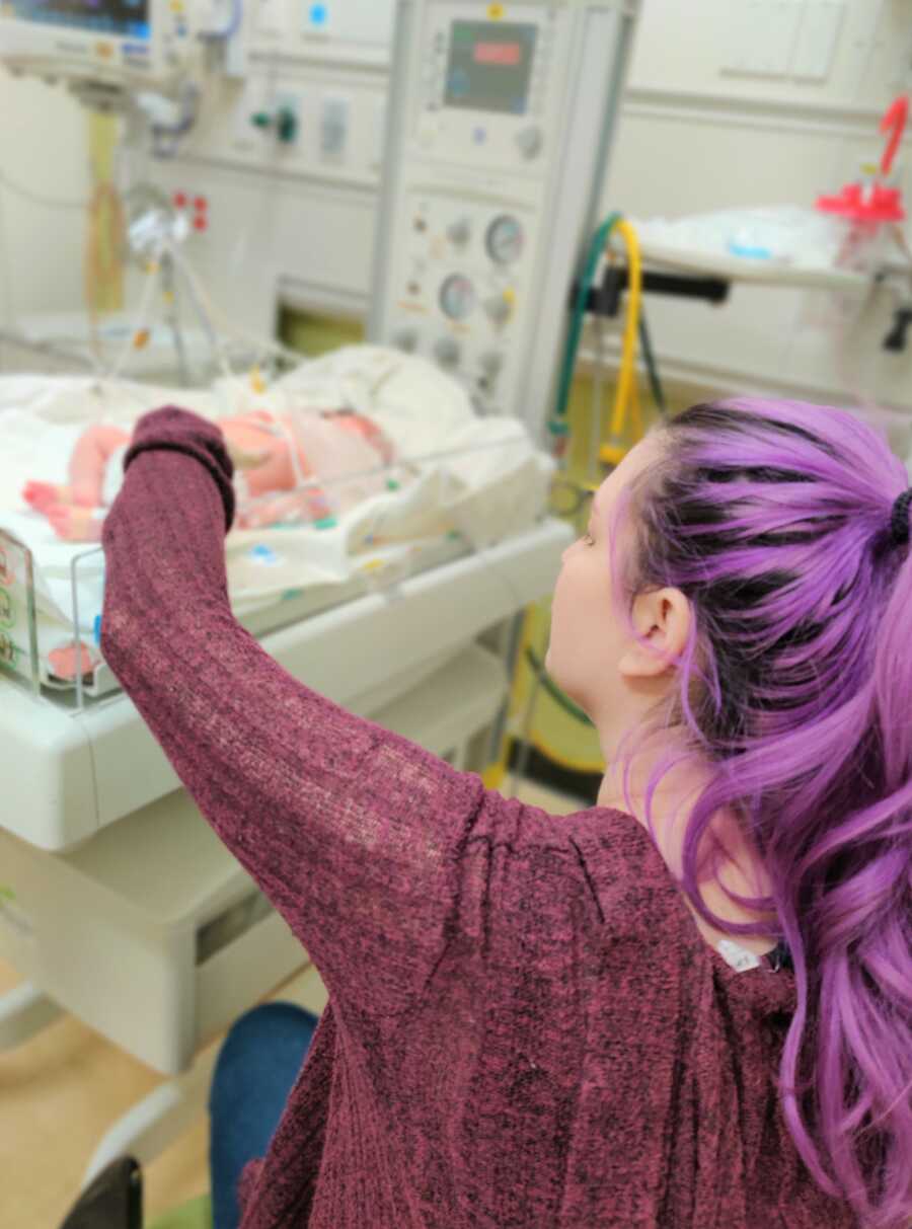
Question: Which is the more distant of the newborn baby at [258, 472] and the red plastic object at [865, 204]?
Answer: The red plastic object.

Question: Does the newborn baby at [258, 472] have a width larger than 0.2 m? Write 1 for yes and 0 for no.
Answer: 0

